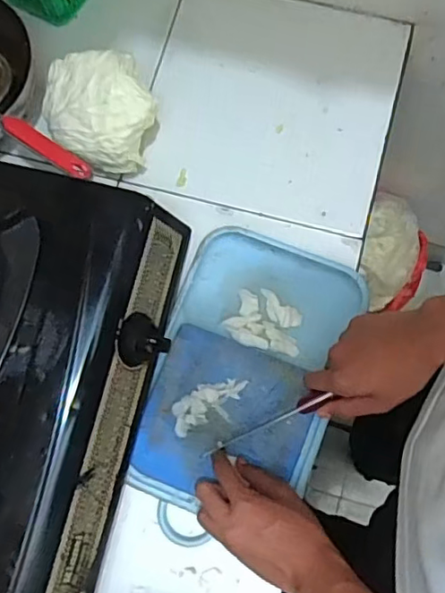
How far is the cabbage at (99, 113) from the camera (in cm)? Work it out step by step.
Endpoints: (102, 50), (102, 172)
Real size ≈ 14.2 cm
Size in the image = 172 - 50 = 122 px
Focal length ≈ 590 px
Depth = focal length * real size / size in the image = 590 * 14.2 / 122 = 68.7 cm
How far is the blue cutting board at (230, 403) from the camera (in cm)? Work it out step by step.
Endpoints: (235, 341), (177, 500)
Real size ≈ 18.2 cm
Size in the image = sqrt((235 - 177)^2 + (500 - 341)^2) = 169 px
Depth = focal length * real size / size in the image = 590 * 18.2 / 169 = 63.5 cm
